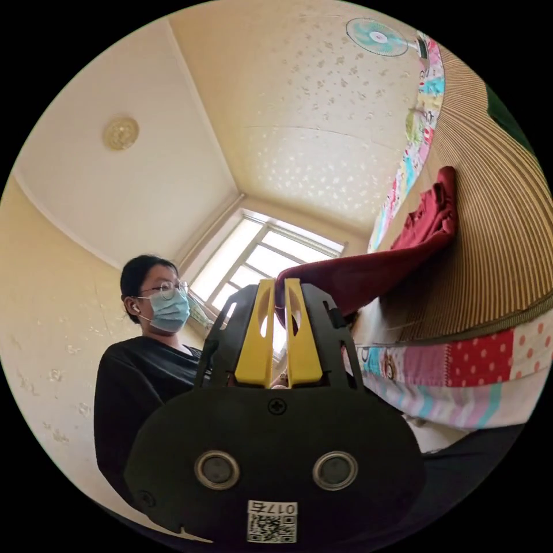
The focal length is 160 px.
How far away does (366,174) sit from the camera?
158.9 cm

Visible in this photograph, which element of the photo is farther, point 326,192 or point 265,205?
point 265,205

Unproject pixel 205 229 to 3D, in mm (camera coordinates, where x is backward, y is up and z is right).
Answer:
(-3262, 1201, -1557)

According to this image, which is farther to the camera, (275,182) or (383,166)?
(275,182)

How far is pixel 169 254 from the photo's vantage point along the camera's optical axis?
9.410ft

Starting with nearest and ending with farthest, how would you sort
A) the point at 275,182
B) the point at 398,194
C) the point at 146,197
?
the point at 398,194, the point at 146,197, the point at 275,182

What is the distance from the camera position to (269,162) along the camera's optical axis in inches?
89.67

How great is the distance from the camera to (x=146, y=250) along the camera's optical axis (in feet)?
7.786

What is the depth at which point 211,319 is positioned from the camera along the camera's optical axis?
280.4 cm

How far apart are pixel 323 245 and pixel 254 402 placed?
3.182 m

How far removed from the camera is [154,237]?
240.9 cm

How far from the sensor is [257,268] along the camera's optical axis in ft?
10.535

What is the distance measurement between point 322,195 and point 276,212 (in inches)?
43.54

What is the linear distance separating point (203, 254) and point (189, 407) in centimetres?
366.0

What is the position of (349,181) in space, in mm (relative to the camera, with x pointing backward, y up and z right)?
(-1847, 1424, 1045)

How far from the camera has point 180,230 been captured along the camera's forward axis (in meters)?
2.816

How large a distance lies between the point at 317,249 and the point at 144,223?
10.582 feet

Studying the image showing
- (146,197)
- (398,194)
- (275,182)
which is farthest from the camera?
(275,182)

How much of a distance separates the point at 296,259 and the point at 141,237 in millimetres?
2928

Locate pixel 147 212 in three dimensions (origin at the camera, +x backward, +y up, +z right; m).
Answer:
(-2.030, 1.196, -2.153)

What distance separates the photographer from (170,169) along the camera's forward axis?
1910 millimetres

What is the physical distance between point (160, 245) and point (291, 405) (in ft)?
11.423

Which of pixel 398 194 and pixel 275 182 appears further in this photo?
pixel 275 182
